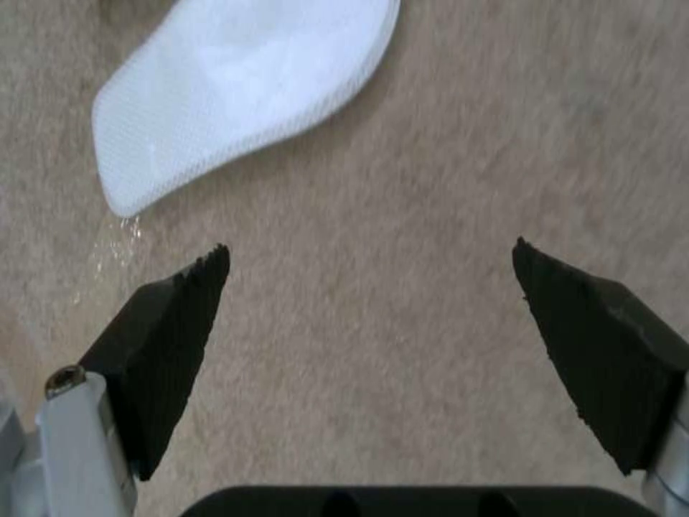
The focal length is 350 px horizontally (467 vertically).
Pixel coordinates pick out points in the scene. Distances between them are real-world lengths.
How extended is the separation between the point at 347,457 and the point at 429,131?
0.551 ft

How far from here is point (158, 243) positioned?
281mm

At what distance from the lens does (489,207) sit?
0.653 feet

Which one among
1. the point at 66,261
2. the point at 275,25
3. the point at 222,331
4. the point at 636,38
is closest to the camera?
the point at 636,38

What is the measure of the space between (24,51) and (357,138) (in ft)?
1.09

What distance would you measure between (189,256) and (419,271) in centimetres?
17.7

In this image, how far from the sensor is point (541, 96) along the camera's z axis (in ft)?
0.61

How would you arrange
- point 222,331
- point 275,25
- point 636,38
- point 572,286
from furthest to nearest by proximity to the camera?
point 222,331
point 275,25
point 636,38
point 572,286

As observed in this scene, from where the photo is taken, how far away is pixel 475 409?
208 mm

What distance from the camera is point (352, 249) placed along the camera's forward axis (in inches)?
8.95

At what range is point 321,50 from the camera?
0.21 metres

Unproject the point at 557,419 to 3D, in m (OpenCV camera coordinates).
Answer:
(0.117, 0.067, 0.194)

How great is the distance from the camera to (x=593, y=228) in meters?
0.18

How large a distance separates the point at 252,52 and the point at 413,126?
112mm

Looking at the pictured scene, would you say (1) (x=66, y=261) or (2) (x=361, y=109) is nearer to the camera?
(2) (x=361, y=109)

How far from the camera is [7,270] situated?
0.35 m

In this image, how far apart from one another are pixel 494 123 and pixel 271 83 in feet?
0.45

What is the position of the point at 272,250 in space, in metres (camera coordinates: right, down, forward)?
(-0.053, -0.005, 0.247)

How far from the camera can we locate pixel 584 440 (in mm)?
190

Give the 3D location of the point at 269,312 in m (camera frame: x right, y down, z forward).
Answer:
(-0.055, 0.029, 0.250)

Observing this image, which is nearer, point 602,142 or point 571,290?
point 571,290

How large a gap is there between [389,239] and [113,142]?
0.23 meters

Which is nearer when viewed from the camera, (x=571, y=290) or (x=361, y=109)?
(x=571, y=290)
